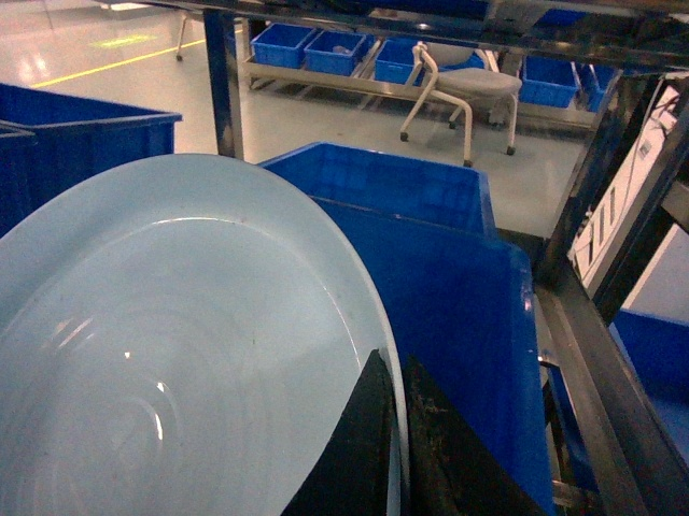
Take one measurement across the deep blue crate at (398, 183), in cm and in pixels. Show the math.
True size ≈ 32.4 cm
Edges: (277, 157), (490, 204)
Size in pixels = √((490 − 277)² + (204 − 157)²) = 218 px
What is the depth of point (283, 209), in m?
0.119
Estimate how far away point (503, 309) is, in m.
0.323
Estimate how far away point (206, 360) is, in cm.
12.6
